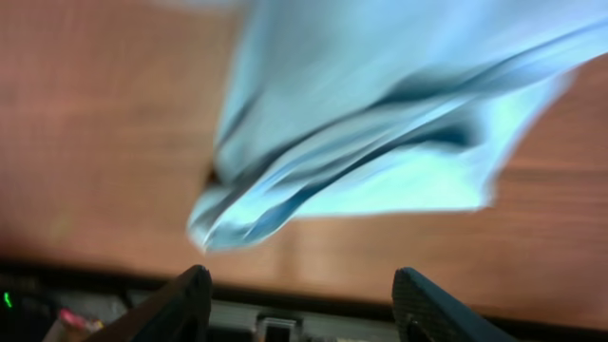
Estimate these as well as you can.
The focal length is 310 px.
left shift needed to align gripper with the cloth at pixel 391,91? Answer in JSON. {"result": false}
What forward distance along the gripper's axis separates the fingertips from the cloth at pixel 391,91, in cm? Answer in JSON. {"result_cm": 7.9}
